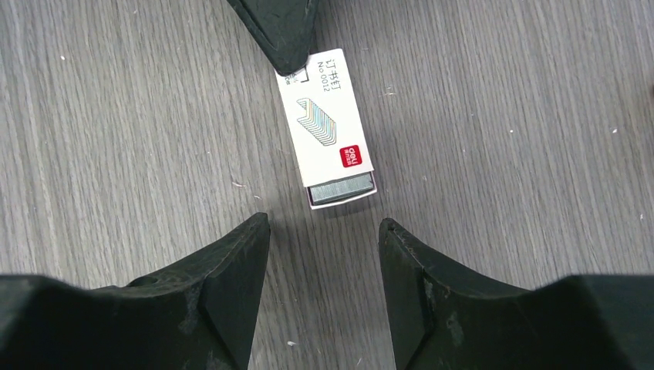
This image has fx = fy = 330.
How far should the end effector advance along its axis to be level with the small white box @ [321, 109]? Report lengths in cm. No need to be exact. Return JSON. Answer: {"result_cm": 3}
